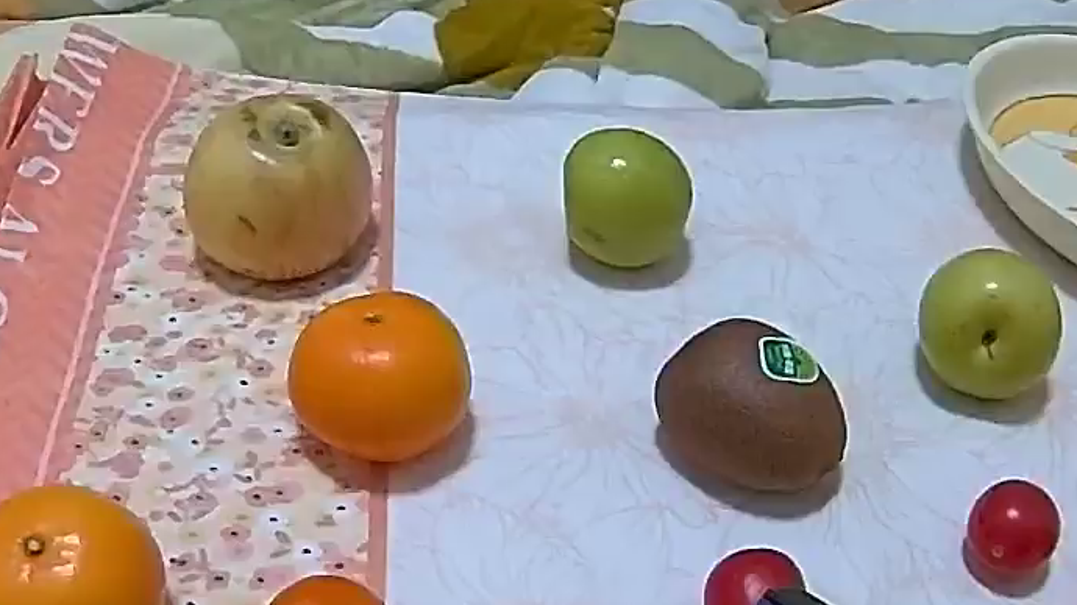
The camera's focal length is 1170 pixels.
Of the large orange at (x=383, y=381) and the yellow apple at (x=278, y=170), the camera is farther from the yellow apple.
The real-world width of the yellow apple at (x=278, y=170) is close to 7.0cm.
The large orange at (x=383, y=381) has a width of 5.6cm.
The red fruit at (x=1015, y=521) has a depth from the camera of 31.8cm.
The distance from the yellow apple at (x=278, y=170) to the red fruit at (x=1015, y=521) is 27.8cm.
